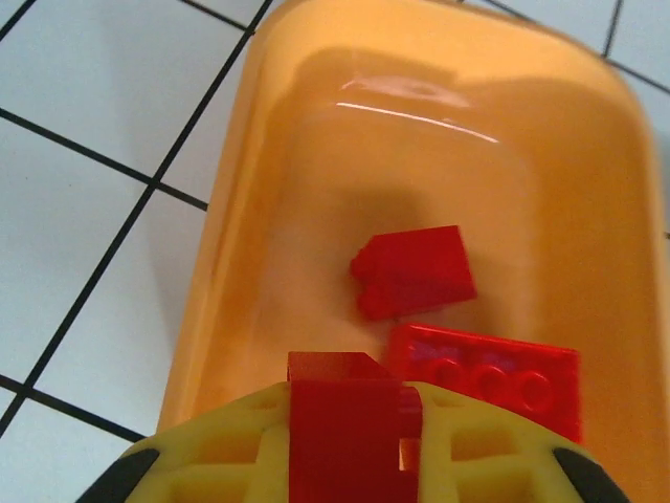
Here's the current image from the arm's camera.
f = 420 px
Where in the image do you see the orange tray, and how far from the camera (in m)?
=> (262, 211), 0.185 m
